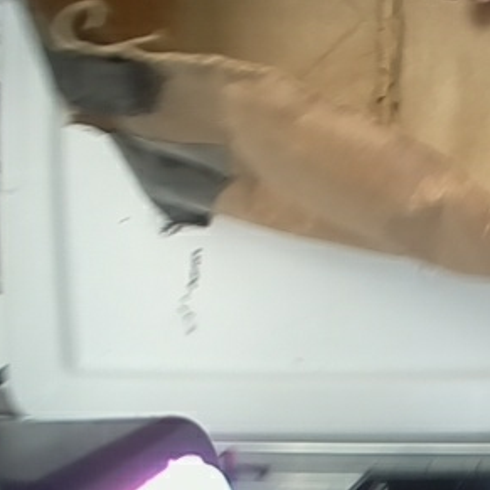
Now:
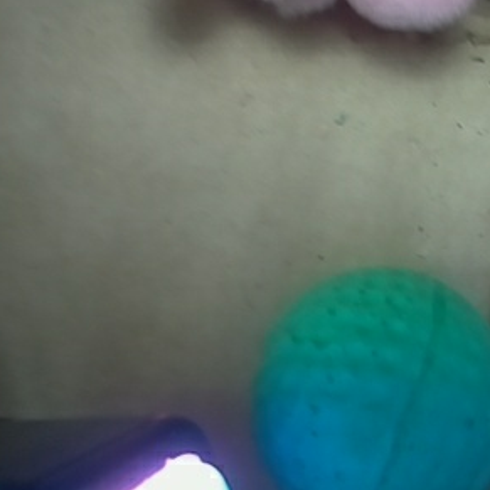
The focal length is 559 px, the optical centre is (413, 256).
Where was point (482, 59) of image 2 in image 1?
out of view
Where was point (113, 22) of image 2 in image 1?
[457, 20]
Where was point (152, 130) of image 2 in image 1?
[474, 60]
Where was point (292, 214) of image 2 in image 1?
out of view
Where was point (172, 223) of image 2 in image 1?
[484, 96]
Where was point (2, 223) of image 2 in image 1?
[419, 100]
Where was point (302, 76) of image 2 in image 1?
out of view
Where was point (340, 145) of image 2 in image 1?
out of view
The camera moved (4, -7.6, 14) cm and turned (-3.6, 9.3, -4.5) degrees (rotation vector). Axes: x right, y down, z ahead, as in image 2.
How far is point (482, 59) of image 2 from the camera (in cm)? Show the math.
Match in image 1: out of view, so can't triangulate
Depth by eye ≈ 10.1 cm
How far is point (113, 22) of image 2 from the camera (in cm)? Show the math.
Match in image 1: (457, 20)
Lens distortion: too large to triangulate
Depth by eye ≈ 9.0 cm
